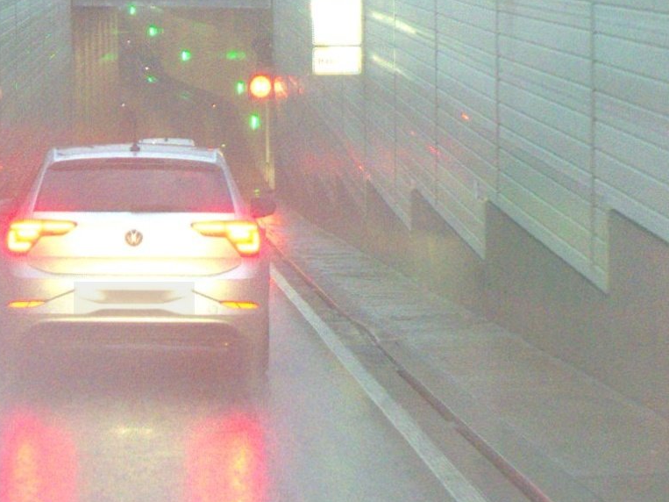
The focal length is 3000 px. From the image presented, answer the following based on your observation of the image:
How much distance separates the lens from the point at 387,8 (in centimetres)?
3712

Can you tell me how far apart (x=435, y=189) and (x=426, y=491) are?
7.58 m

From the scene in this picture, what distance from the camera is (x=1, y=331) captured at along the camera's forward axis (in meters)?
17.5

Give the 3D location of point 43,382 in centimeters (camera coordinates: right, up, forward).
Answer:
(-171, -76, 1757)

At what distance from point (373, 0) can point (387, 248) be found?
3.07 meters

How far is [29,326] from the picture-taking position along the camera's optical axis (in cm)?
1763

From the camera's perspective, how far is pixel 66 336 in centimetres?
1770

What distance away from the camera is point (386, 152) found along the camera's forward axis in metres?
37.3

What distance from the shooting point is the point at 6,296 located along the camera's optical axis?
17.8 metres

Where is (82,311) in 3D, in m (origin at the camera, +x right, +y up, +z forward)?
(-1.48, -0.35, 17.64)

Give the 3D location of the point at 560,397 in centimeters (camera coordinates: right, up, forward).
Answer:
(277, -177, 3714)

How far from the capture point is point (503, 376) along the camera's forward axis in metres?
37.2

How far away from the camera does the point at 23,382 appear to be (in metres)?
17.4

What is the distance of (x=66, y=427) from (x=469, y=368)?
19.8 metres

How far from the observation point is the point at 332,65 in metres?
37.3

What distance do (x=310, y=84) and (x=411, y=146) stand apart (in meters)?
1.46
